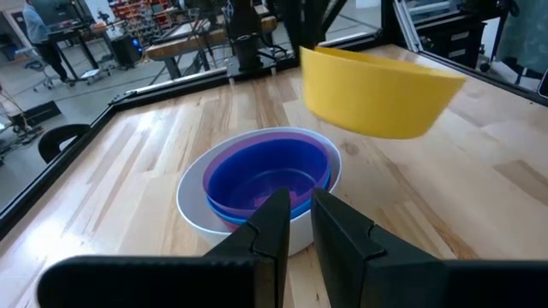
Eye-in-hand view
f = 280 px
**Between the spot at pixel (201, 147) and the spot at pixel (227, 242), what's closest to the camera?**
The spot at pixel (227, 242).

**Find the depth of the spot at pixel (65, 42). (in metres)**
3.652 m.

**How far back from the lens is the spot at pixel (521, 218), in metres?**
0.251 m.

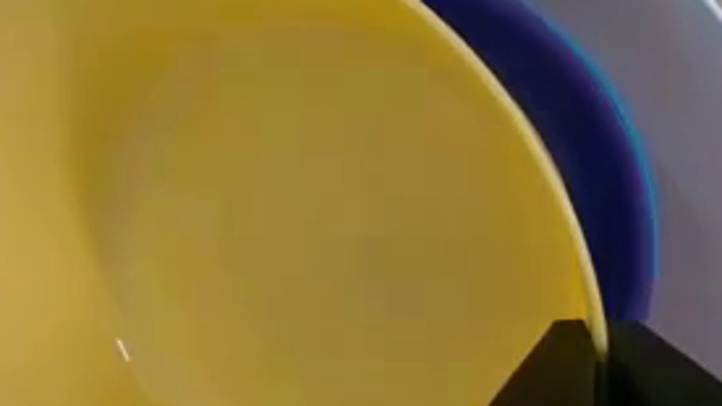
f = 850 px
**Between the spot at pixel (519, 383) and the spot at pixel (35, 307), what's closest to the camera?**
The spot at pixel (519, 383).

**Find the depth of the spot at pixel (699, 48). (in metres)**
0.162 m.

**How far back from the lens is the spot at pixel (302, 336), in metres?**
0.152 m.

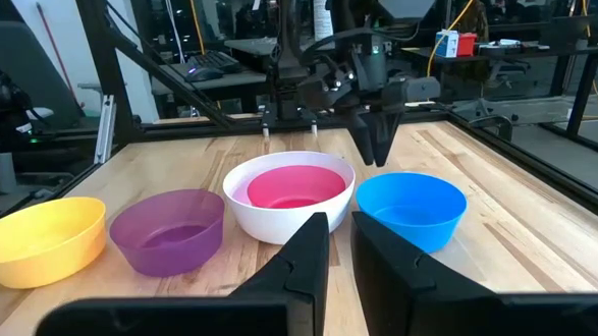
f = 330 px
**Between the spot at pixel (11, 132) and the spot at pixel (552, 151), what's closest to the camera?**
The spot at pixel (11, 132).

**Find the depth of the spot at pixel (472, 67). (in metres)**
2.868 m.

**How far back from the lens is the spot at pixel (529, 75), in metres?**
3.402 m.

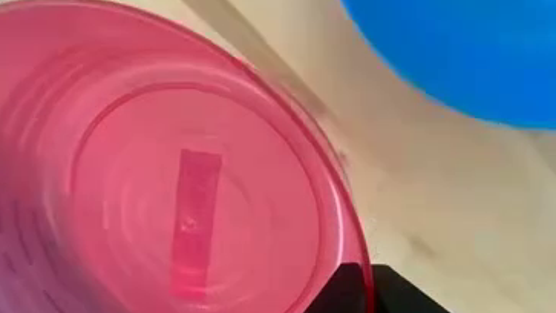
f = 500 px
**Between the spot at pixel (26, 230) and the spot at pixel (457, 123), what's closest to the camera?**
The spot at pixel (26, 230).

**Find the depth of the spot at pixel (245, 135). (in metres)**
0.137 m.

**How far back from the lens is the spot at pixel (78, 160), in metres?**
0.146 m.

